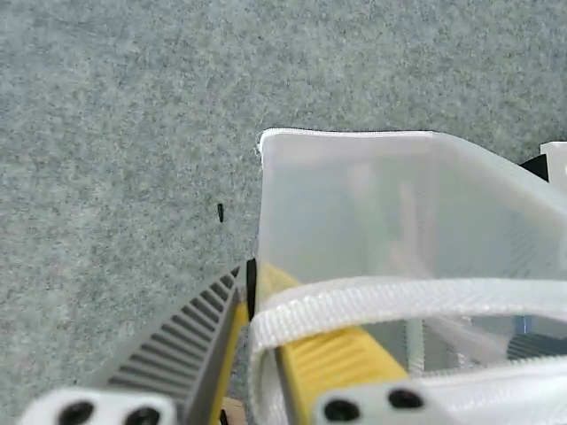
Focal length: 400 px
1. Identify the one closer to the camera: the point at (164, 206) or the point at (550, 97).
The point at (164, 206).
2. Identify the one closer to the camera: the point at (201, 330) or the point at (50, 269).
The point at (201, 330).
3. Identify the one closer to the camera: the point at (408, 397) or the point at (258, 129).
The point at (408, 397).
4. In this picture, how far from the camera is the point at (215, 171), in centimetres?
27.1 centimeters.
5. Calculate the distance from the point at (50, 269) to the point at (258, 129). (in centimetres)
16.0 centimeters.
